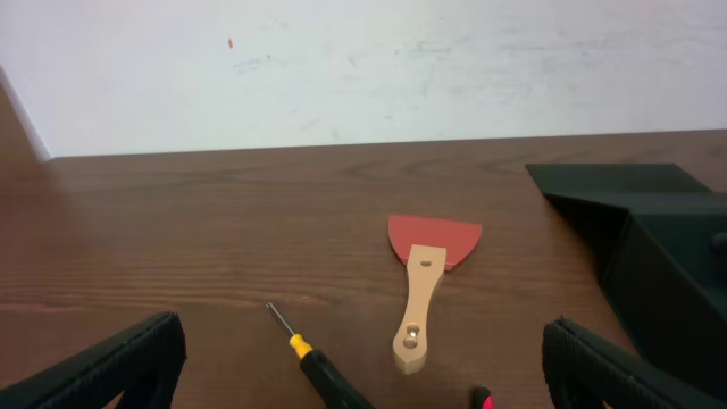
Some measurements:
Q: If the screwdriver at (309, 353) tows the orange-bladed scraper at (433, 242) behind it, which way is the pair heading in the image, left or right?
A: left
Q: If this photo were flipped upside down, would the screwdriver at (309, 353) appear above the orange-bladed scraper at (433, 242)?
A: yes
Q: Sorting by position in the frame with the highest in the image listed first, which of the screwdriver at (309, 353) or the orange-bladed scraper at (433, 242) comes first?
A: the orange-bladed scraper
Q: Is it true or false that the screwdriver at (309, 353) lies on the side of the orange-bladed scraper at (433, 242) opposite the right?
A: true
